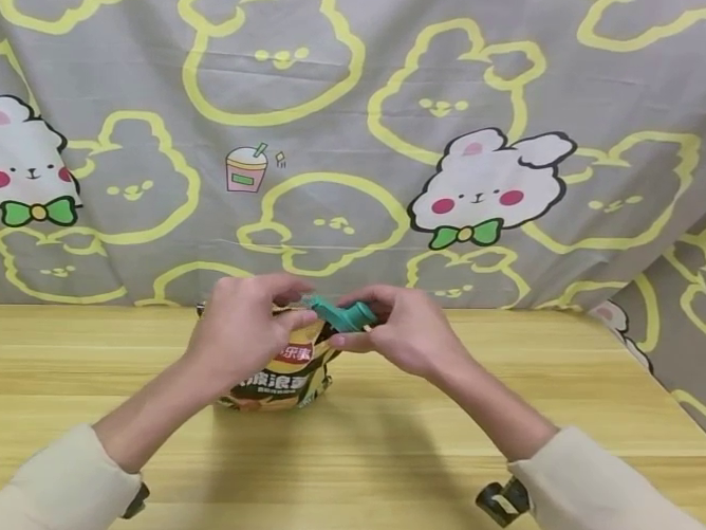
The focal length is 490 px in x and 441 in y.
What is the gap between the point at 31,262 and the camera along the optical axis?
63.1cm

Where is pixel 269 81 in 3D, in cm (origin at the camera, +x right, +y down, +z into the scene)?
(-9.4, -23.1, 54.0)

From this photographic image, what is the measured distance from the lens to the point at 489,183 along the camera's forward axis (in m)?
0.69

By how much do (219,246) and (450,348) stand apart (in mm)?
389

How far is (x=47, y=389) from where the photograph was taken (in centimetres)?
55.8

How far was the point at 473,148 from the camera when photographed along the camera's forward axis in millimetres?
656

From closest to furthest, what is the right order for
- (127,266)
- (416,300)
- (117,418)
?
(117,418), (416,300), (127,266)

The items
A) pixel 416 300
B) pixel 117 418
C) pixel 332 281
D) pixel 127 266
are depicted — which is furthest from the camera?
pixel 332 281

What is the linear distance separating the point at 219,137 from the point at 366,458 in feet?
1.46

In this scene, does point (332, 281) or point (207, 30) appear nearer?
point (207, 30)

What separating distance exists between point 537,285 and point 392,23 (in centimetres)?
46.5

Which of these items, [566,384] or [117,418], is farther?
[566,384]

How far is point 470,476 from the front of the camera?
0.56 metres

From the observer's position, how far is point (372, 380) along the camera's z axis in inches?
26.00

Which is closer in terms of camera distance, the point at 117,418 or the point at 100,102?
the point at 117,418

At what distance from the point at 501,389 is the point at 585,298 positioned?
46.9 cm

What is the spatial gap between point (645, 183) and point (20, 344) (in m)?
0.83

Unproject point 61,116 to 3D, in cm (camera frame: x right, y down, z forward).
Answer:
(-32.6, -18.5, 49.5)

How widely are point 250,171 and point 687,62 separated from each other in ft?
1.59

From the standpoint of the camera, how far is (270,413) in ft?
1.88

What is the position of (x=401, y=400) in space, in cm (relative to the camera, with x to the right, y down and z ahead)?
(5.5, 18.4, 63.8)

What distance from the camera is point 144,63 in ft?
1.70

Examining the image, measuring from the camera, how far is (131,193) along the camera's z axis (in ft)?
1.91
